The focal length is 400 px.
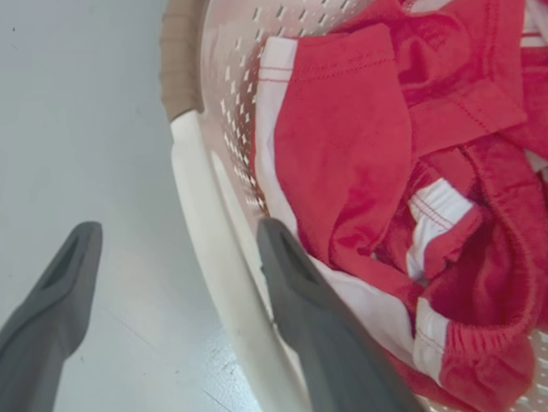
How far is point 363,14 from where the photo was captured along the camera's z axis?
0.589 feet

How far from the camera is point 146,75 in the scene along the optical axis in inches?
8.00

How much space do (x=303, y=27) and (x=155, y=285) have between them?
5.66 inches

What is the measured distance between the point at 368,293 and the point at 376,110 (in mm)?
78

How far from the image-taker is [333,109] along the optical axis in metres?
0.174

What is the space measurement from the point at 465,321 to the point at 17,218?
8.64 inches

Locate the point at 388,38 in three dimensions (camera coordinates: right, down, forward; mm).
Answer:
(46, -68, 172)

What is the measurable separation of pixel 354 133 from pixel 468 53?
0.197ft

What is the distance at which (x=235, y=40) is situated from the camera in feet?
0.486

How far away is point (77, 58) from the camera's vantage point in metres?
0.197

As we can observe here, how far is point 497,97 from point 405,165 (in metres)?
0.045

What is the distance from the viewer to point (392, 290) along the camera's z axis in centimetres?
18.6

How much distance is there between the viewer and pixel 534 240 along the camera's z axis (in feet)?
0.630

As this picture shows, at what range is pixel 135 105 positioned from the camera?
0.665 ft

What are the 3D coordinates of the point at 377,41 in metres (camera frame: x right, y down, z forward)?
(0.041, -0.066, 0.171)

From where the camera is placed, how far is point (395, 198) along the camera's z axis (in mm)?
182

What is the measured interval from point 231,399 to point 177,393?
29 mm

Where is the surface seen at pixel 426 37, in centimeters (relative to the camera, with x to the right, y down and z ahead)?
(6.3, -7.0, 18.0)
